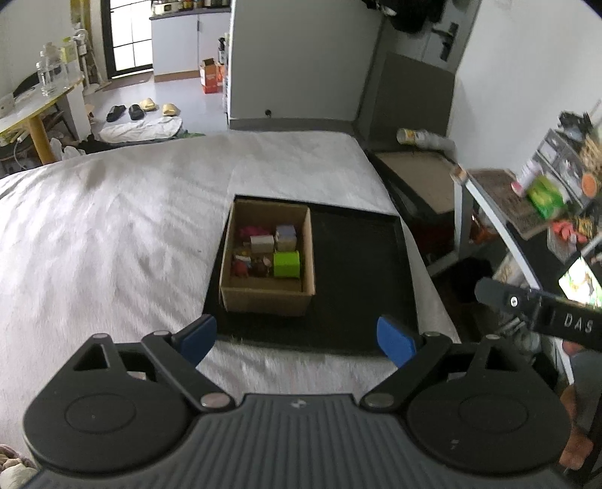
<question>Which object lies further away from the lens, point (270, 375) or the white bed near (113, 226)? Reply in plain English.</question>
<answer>Of the pair point (270, 375) and the white bed near (113, 226), the one farther out is the white bed near (113, 226).</answer>
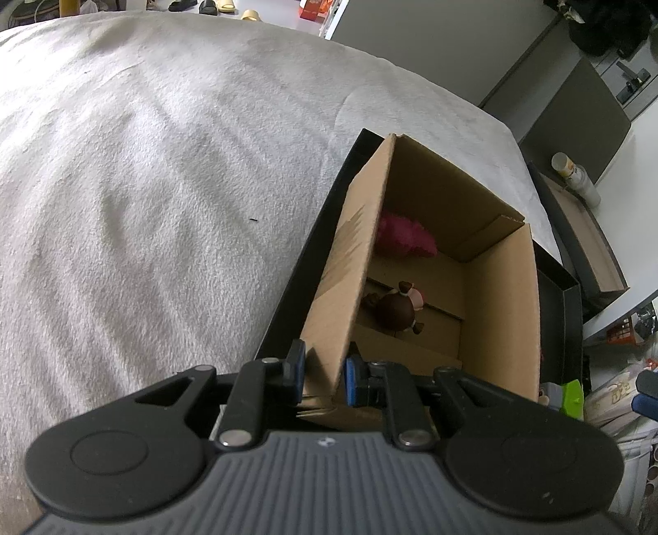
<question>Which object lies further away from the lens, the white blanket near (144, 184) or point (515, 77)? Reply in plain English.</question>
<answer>Of the pair the white blanket near (144, 184) and point (515, 77), the one farther out is point (515, 77).</answer>
